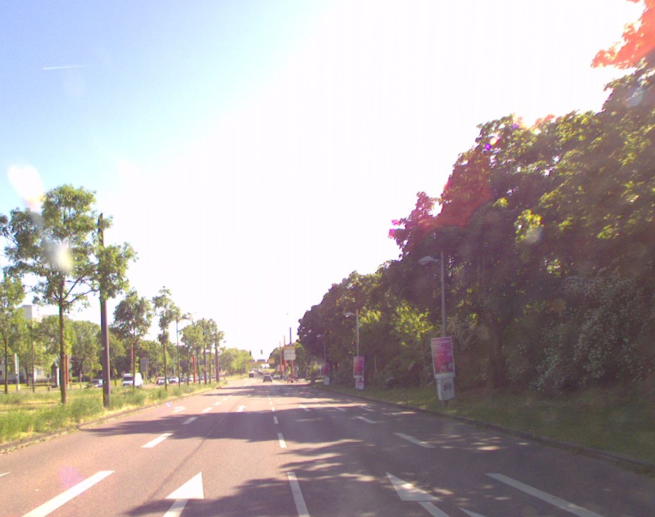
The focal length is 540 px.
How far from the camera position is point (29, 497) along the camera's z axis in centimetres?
565

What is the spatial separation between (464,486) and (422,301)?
68.3 ft

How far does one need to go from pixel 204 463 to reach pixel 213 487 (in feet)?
7.07

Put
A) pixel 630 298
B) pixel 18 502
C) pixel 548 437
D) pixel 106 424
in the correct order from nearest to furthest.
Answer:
1. pixel 18 502
2. pixel 548 437
3. pixel 106 424
4. pixel 630 298

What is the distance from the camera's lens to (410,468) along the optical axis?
8513mm

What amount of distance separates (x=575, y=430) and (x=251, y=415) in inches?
423

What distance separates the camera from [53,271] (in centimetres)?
1660

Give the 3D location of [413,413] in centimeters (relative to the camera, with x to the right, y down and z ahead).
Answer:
(316, 582, 2108)

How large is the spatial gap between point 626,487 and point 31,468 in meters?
8.63

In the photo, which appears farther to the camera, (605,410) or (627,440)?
(605,410)

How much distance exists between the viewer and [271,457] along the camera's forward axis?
938 centimetres

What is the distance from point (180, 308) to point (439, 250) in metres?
18.5

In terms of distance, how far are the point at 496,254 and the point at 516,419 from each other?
848 centimetres

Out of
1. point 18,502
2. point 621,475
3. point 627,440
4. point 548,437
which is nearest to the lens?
point 18,502

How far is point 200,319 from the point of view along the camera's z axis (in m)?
54.8

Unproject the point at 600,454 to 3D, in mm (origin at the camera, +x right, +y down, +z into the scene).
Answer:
(4615, 3420, 10155)

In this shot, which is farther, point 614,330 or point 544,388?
point 544,388

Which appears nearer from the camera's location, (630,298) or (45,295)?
(45,295)

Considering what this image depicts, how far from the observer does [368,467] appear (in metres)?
8.46

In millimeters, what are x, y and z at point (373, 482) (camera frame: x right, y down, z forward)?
(610, 3033, 7333)

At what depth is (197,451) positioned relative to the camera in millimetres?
9999

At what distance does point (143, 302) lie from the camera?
89.5 ft

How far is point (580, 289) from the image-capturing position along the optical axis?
24.3m
